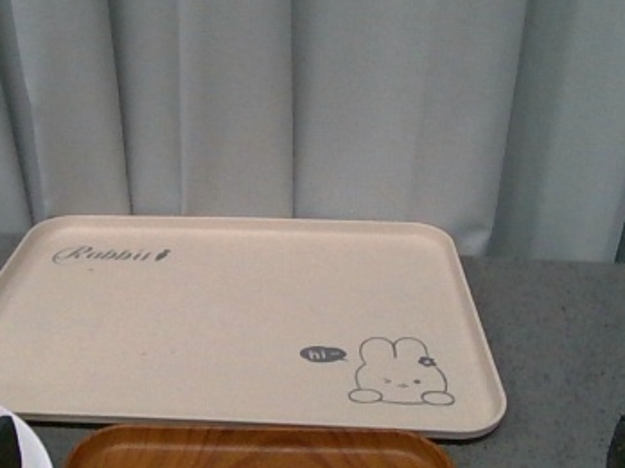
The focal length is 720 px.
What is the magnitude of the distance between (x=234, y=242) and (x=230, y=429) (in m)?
0.244

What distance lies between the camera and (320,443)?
1.387 ft

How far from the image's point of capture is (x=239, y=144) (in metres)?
0.609

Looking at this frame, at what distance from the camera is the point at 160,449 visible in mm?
416

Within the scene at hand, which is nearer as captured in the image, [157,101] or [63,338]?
[63,338]

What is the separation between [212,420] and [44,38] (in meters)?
0.326

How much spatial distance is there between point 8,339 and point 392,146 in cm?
34.7

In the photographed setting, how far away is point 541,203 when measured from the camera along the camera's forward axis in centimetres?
64.1

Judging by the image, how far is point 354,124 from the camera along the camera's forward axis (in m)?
0.612

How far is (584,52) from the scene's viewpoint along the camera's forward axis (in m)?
0.573

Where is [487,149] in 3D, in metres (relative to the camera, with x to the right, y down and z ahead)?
(0.144, -0.069, 0.615)

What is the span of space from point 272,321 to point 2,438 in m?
0.452

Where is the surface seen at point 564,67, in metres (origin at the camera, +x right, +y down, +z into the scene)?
(0.194, -0.129, 0.583)

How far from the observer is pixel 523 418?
1.514 feet

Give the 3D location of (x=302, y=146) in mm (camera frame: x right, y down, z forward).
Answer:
(-10, -76, 627)

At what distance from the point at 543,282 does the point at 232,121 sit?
11.41 inches

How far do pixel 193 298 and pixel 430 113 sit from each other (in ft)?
0.803

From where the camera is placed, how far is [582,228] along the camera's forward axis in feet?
2.099

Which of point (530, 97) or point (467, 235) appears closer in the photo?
point (530, 97)

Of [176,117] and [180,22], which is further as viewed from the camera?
[176,117]

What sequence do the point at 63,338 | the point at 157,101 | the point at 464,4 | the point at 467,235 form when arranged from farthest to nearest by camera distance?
the point at 467,235 → the point at 157,101 → the point at 464,4 → the point at 63,338

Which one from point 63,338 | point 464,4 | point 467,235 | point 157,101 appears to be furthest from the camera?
point 467,235

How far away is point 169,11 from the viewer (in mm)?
566
